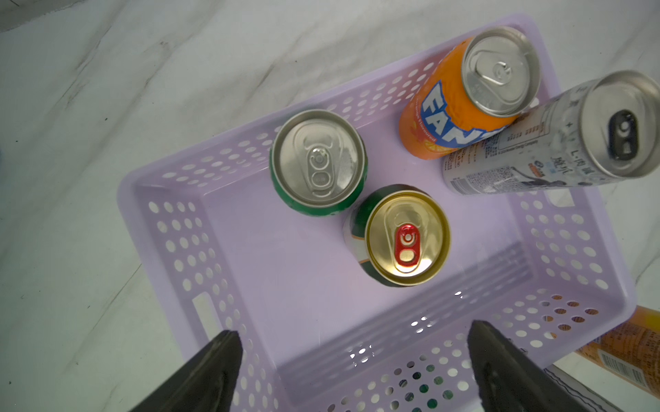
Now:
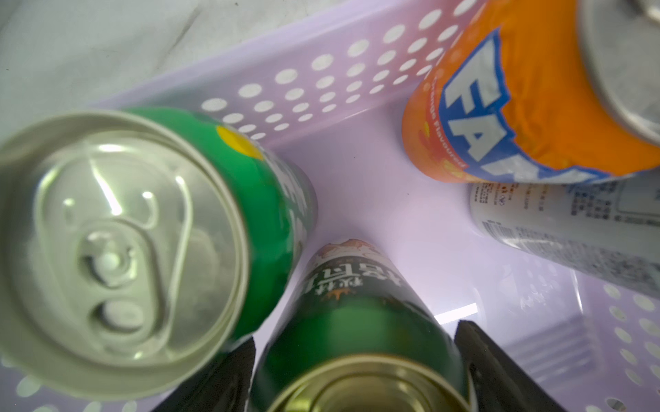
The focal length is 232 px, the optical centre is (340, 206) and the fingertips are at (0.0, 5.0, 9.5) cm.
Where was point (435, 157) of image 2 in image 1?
[420, 139]
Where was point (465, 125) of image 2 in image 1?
[432, 118]
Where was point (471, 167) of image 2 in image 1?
[438, 140]
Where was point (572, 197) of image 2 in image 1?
[485, 150]
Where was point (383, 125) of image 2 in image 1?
[387, 128]
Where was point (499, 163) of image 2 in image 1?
[448, 133]
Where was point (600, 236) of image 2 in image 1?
[496, 163]
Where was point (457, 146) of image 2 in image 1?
[430, 129]
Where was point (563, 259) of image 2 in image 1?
[488, 185]
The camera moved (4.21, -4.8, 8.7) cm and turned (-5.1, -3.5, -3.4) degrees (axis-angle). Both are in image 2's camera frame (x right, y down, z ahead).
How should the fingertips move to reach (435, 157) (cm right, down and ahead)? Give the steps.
Match in image 1: (420, 139)
Lens distortion: small, but non-square pixels can throw off triangulation
Depth by eye ≈ 11.2 cm
Right of the camera ≈ 4.5 cm
Down from the camera ≈ -2.2 cm
From the fingertips = (right, down, depth) − fingertips = (4.5, -2.2, 11.2) − (0.0, 5.0, 9.5) = (4.5, -7.2, 1.7) cm
Between the fingers? no
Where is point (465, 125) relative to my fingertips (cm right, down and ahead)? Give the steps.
Match in image 1: (432, 118)
Lens distortion: small, but non-square pixels can throw off triangulation
Depth by eye ≈ 7.9 cm
Right of the camera ≈ 4.2 cm
Down from the camera ≈ -2.6 cm
From the fingertips = (right, down, depth) − fingertips = (4.2, -2.6, 7.9) − (0.0, 5.0, 9.5) = (4.2, -7.6, -1.6) cm
Between the fingers? no
